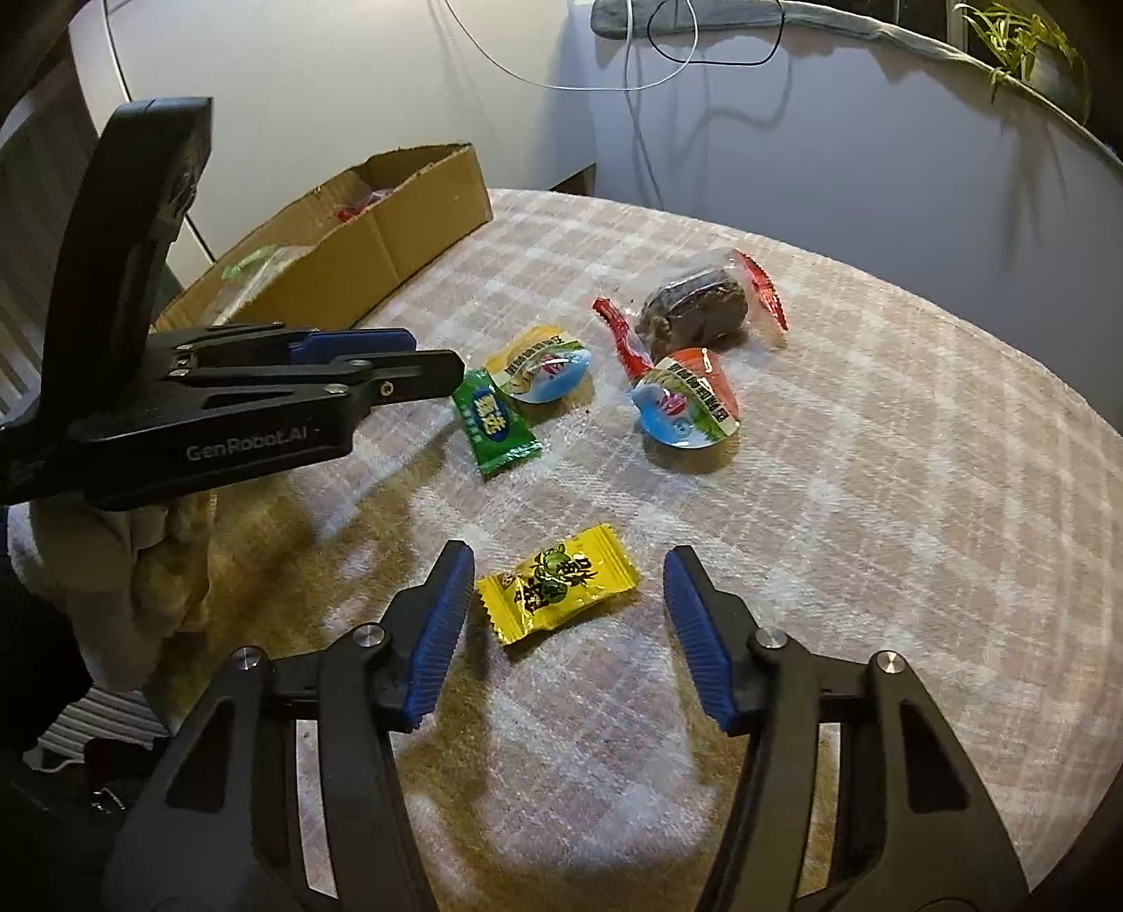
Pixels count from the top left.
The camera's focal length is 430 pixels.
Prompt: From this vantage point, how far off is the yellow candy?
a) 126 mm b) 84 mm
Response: a)

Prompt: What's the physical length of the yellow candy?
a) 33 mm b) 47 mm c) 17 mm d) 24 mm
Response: b)

